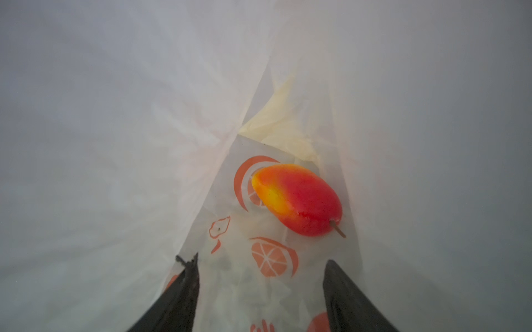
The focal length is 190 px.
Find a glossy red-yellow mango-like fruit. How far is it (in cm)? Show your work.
Location: (305, 216)
Edges: (268, 166), (331, 230)
Apparent size = √((331 − 268)² + (230 − 166)²) = 90 px
Actual size ≈ 8.3 cm
Distance = focal length × actual size ÷ apparent size = 190 × 8.3 ÷ 90 = 17.5 cm
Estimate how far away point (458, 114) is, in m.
0.169
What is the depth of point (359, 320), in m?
0.063
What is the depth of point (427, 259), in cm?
12.5
